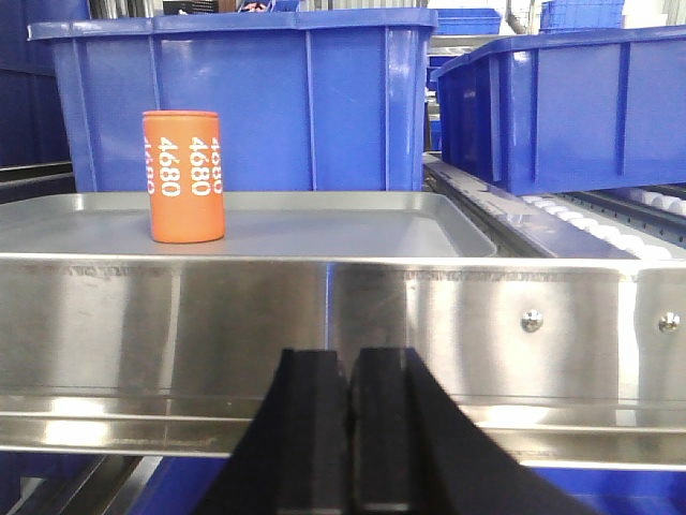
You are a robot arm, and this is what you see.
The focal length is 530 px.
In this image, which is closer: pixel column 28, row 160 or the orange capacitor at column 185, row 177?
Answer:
the orange capacitor at column 185, row 177
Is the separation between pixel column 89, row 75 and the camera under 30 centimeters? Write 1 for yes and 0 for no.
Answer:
0
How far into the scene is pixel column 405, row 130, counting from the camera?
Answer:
47.7 centimeters
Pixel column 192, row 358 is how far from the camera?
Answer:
23.6 centimeters
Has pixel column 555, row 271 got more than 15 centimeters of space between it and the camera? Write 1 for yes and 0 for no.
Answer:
1
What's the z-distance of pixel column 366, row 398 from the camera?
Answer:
9.5 centimeters
